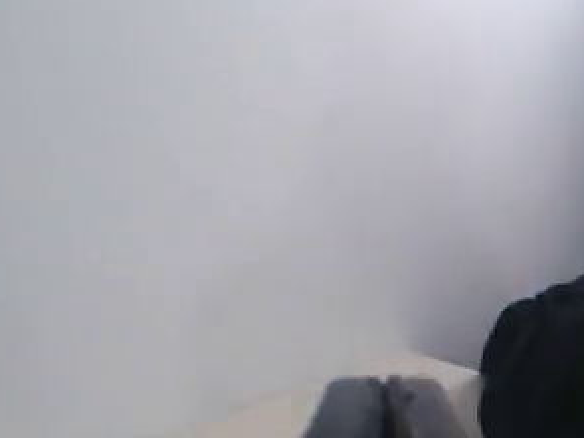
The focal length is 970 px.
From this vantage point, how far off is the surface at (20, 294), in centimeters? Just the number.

77.0

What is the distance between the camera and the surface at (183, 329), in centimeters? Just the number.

89.5

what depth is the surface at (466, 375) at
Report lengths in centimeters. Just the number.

109.3

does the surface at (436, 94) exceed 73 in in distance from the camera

nope

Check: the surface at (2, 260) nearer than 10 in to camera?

nope

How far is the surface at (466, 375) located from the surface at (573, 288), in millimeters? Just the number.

252

